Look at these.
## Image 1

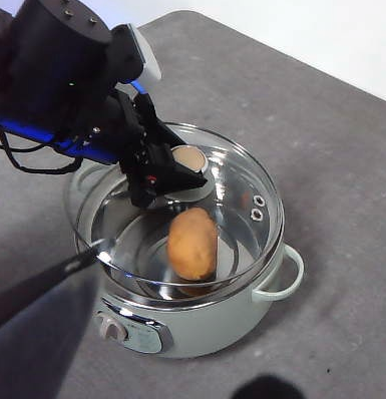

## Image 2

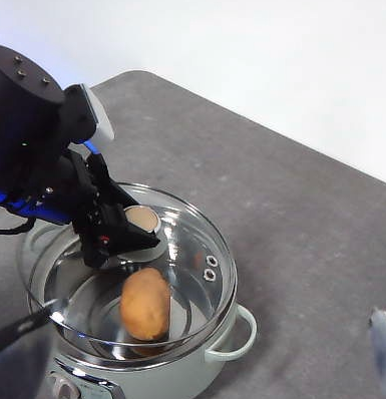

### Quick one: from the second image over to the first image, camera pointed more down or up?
down

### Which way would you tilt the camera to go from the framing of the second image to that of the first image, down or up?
down

